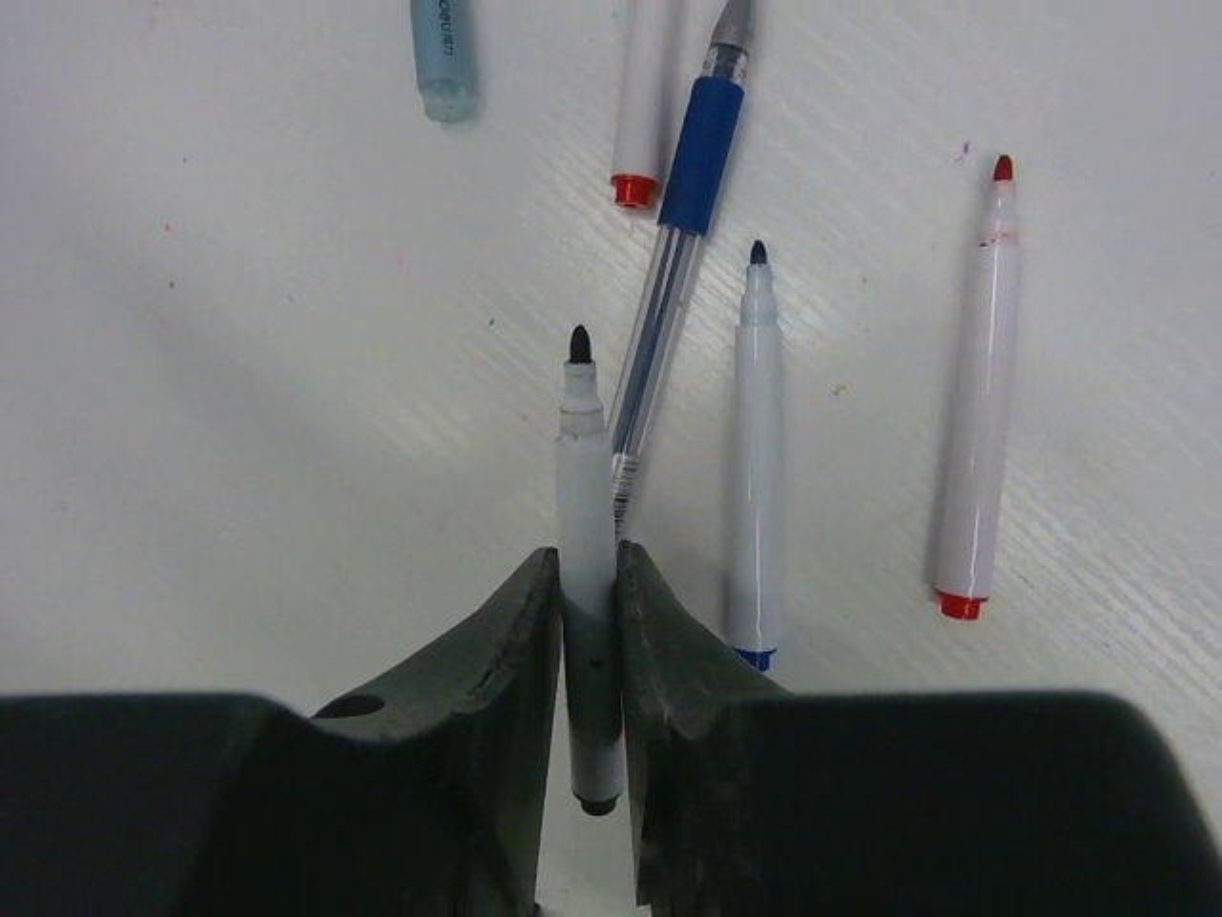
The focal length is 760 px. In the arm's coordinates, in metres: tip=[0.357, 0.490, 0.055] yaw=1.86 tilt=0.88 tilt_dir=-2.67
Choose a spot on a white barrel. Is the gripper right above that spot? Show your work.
White barrel: pixel (990, 316)
Where the gripper would land: (609, 549)
Offset right in the image: about 0.076 m
Offset up in the image: about 0.046 m
Image right, in the arm's axes = (cos(yaw), sin(yaw)) = (cos(1.86), sin(1.86)) = (-0.285, 0.958)
Image up, in the arm's axes = (-sin(yaw), cos(yaw)) = (-0.958, -0.285)
Move = offset right * image right + offset up * image up = 0.076 * (-0.285, 0.958) + 0.046 * (-0.958, -0.285) = (-0.066, 0.060) m
New position = tip + move = (0.357, 0.490) + (-0.066, 0.060) = (0.291, 0.550) m
Distance to move = sqrt((-0.066)^2 + 0.060^2) = 0.089 m
Lined up (within 0.02 m)? 0.089 >= 0.02, so no
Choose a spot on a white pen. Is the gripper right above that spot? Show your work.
White pen: pixel (583, 444)
Where the gripper would land: (609, 549)
Offset right in the image: about 0.007 m (measured parallel to the ground, though from here the point appears left of the landing spot)
Offset up in the image: about 0.023 m
Image right, in the arm's axes = (cos(yaw), sin(yaw)) = (cos(1.86), sin(1.86)) = (-0.285, 0.958)
Image up, in the arm's axes = (-sin(yaw), cos(yaw)) = (-0.958, -0.285)
Move = offset right * image right + offset up * image up = 0.007 * (-0.285, 0.958) + 0.023 * (-0.958, -0.285) = (-0.024, 0.000) m
New position = tip + move = (0.357, 0.490) + (-0.024, 0.000) = (0.333, 0.490) m
Distance to move = sqrt((-0.024)^2 + 0.000^2) = 0.024 m
Lined up (within 0.02 m)? 0.024 >= 0.02, so no
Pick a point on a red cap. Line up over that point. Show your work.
Red cap: pixel (634, 190)
Where the gripper would land: (609, 549)
Offset right in the image: about 0.009 m
Offset up in the image: about 0.075 m
Image right, in the arm's axes = (cos(yaw), sin(yaw)) = (cos(1.86), sin(1.86)) = (-0.285, 0.958)
Image up, in the arm's axes = (-sin(yaw), cos(yaw)) = (-0.958, -0.285)
Move = offset right * image right + offset up * image up = 0.009 * (-0.285, 0.958) + 0.075 * (-0.958, -0.285) = (-0.074, -0.013) m
New position = tip + move = (0.357, 0.490) + (-0.074, -0.013) = (0.283, 0.477) m
Distance to move = sqrt((-0.074)^2 + (-0.013)^2) = 0.075 m
Lined up already (within 0.02 m)? 0.075 >= 0.02, so no
